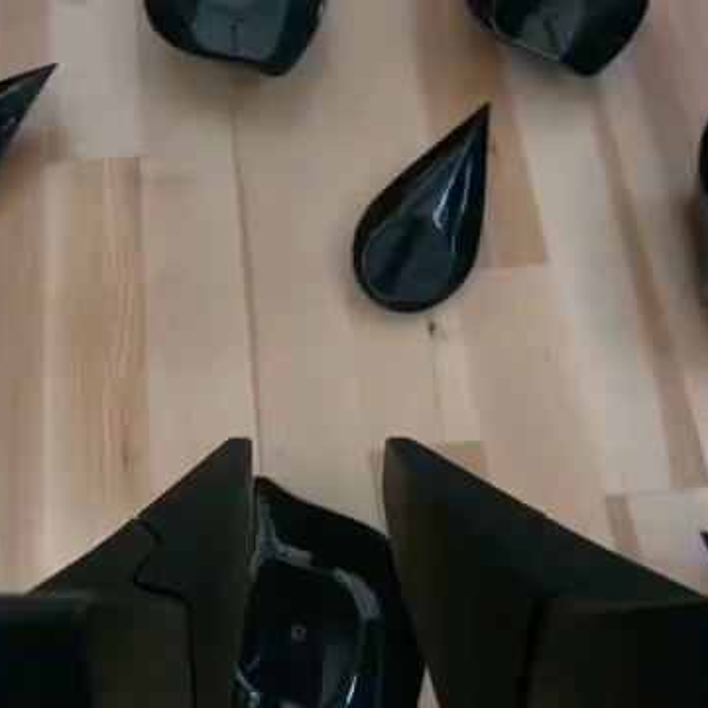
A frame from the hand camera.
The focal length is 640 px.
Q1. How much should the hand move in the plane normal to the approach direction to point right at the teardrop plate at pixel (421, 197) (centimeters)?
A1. The in-plane displacement from the gripper axis to the teardrop plate at pixel (421, 197) amounts to 5.7 cm right and 2.8 cm up.

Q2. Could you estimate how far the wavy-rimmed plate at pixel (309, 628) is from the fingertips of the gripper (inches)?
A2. 5.6 in.

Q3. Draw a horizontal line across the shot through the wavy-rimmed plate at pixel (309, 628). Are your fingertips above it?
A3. Yes.

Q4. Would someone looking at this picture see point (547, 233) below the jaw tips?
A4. No.

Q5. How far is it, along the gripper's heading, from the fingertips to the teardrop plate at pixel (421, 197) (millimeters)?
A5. Around 184 mm to go.

